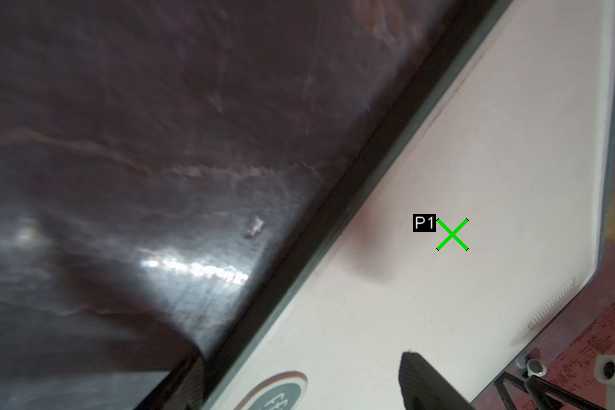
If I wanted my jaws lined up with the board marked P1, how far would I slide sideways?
7.0 cm to the right
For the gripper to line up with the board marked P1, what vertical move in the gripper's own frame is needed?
3.1 cm up
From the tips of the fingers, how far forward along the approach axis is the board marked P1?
About 4.0 cm
